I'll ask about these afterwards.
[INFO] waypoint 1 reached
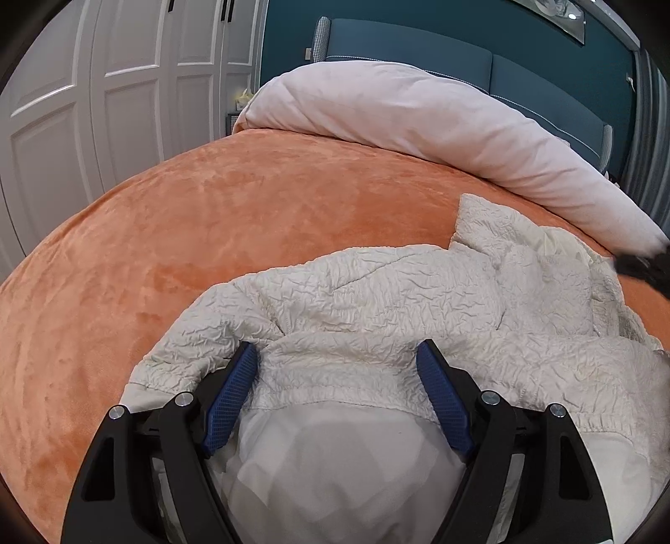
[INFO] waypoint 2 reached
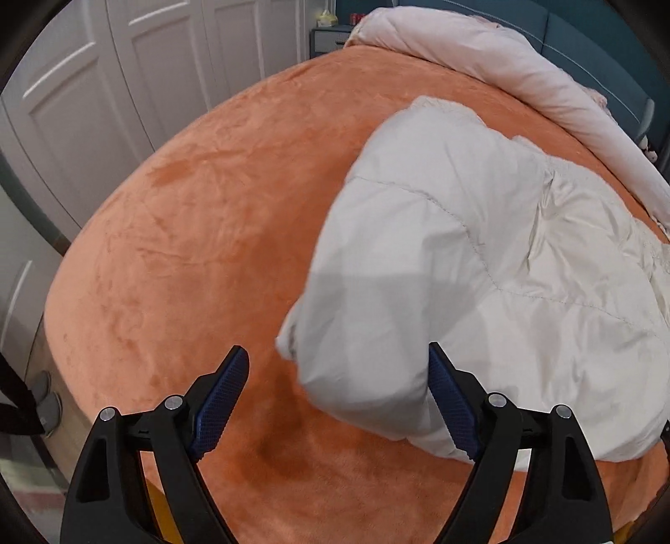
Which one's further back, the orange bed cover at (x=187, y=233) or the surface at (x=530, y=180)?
orange bed cover at (x=187, y=233)
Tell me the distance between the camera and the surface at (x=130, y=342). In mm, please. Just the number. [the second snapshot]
148
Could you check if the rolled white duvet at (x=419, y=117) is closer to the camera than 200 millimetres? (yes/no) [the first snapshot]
No.
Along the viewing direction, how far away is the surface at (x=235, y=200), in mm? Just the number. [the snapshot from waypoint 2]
217
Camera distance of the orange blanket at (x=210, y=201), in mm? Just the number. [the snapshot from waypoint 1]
233
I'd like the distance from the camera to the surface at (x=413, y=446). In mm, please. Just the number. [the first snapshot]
78
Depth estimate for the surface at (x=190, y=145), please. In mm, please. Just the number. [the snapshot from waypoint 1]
1010
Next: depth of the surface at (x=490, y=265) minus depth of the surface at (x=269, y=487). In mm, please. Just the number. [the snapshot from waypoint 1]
84
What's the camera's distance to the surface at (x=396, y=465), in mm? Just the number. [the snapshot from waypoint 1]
72
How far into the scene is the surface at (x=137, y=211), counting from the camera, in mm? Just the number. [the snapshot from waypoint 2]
209
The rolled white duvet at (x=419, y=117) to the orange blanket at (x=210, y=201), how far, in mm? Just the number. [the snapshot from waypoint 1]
455
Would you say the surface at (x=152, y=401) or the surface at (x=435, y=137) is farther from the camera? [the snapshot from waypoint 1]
surface at (x=435, y=137)
